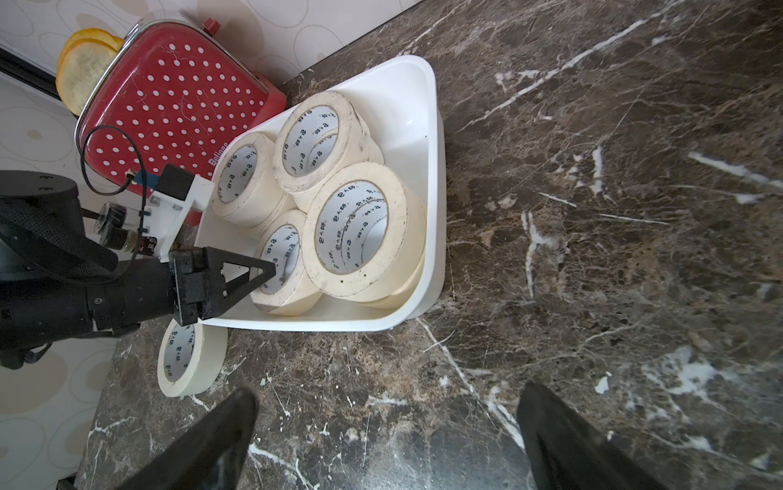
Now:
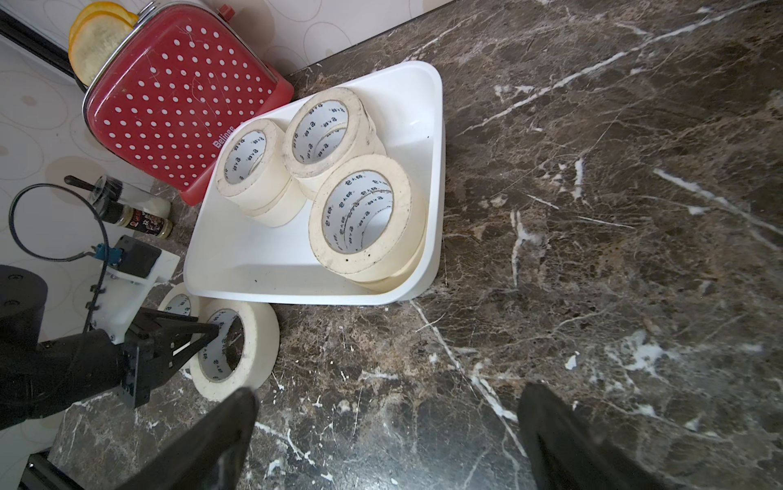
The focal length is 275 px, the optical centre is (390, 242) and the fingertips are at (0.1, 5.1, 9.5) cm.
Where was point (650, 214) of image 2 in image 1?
[687, 206]
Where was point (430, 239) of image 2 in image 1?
[430, 253]
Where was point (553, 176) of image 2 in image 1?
[568, 169]
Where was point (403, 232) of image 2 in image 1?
[400, 247]
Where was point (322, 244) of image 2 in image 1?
[315, 265]
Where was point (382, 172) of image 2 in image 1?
[375, 181]
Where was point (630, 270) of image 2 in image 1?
[667, 274]
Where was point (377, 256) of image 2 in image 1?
[373, 276]
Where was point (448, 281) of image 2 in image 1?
[456, 294]
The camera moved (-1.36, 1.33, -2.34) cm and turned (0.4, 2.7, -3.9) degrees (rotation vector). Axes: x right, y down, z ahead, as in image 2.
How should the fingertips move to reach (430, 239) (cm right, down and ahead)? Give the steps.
In image 1: (430, 253)
Lens distortion: small
Corrected for the turn = (430, 253) rotated by (-0.4, -2.7, 3.9) degrees = (416, 257)
Disparity in y = 257 - 239 = 18 px
Pixels from centre = 257 - 242 = 15 px
Depth = (focal length · move down - pixels from centre · move ahead) / disparity = (275 · 1.33 - 15 · (-2.34)) / 18 = (365.75 - (-35.1)) / 18 = 400.85 / 18 = 22.3 cm
Right of the camera = (x - centre x) · depth / focal length = (430 - 390) · 22.3 / 275 = 3.2 cm
Down from the camera = (y - centre y) · depth / focal length = (239 - 242) · 22.3 / 275 = -0.2 cm
Offset = (right, down, depth) - fingertips = (3.2, -0.2, 22.3) - (0.1, 5.1, 9.5) = (3.1, -5.3, 12.8) cm
If I closed now, would that point be between the fingertips? no
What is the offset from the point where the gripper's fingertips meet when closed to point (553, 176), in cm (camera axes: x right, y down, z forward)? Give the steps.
In image 1: (568, 169)
Lens distortion: small
Corrected for the turn = (568, 169) rotated by (-0.4, -2.7, 3.9) degrees = (554, 185)
Disparity in y = 185 - 176 = 9 px, too small to triangulate
Depth ≈ 26.6 cm
Right of the camera ≈ 15.9 cm
Down from the camera ≈ -6.0 cm
Offset = (right, down, depth) - fingertips = (15.9, -6.0, 26.6) - (0.1, 5.1, 9.5) = (15.8, -11.1, 17.1) cm
If I closed now, would that point be between the fingertips? no
